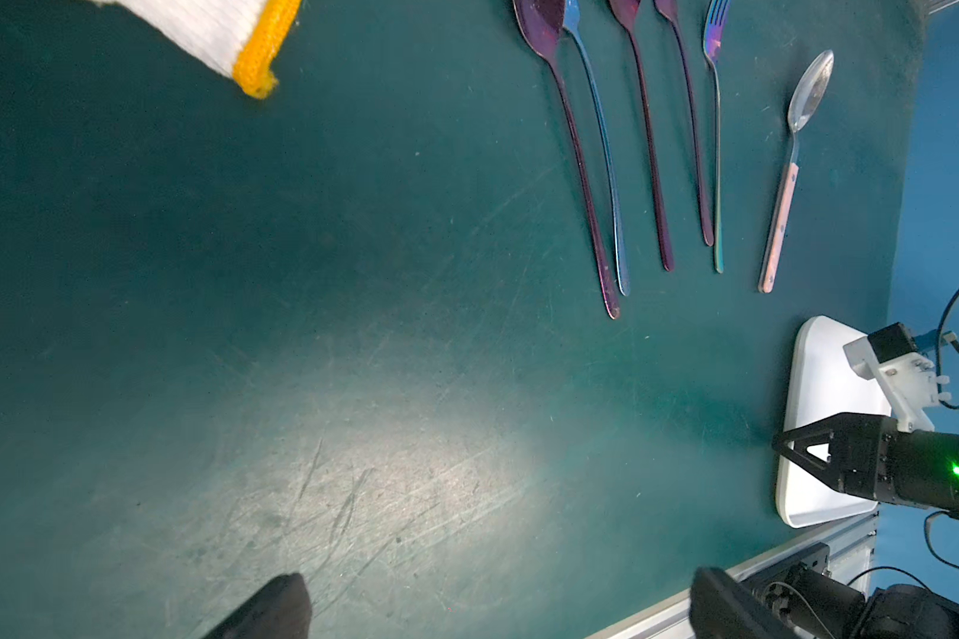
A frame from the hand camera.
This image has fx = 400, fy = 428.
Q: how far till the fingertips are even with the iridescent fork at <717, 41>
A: That'd be 31.6 centimetres.
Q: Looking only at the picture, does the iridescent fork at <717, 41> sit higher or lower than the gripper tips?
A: In the picture, the iridescent fork at <717, 41> appears higher than the gripper tips.
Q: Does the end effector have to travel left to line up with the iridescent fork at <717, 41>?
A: no
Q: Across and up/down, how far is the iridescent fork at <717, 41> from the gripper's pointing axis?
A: Shift 17.0 centimetres to the right and 14.2 centimetres up.
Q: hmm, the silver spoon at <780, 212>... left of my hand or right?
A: Should be right.
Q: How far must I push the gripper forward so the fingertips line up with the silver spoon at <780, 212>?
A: 32.7 centimetres ahead.
